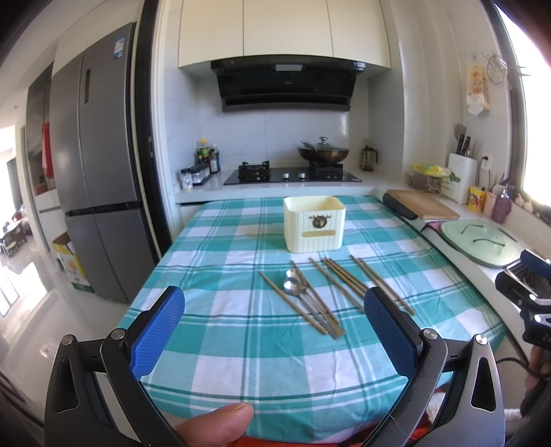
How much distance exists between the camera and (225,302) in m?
0.426

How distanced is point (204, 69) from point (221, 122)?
0.426m

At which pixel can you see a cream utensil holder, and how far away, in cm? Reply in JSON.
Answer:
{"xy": [314, 224], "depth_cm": 55.3}

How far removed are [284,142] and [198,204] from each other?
0.792 metres

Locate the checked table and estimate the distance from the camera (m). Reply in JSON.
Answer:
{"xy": [220, 261], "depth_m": 0.565}

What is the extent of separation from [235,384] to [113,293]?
155.0 centimetres

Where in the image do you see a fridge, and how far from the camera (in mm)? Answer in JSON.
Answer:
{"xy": [100, 165], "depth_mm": 845}

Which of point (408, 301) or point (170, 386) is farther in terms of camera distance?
point (408, 301)

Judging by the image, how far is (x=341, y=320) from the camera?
0.366m

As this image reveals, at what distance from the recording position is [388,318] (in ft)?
0.259

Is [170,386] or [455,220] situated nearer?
[170,386]

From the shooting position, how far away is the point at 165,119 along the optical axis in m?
0.846

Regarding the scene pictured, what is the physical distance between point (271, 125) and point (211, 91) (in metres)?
0.515

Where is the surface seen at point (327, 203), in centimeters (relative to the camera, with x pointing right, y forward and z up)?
(16.9, 64.9, 7.6)

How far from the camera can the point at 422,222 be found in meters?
0.610

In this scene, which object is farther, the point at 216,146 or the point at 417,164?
the point at 216,146

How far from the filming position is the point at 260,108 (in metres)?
1.263

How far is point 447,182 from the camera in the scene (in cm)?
82.2

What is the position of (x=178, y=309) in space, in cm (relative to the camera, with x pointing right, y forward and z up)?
(-5.2, 10.1, -4.4)

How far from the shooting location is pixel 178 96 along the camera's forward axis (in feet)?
3.112
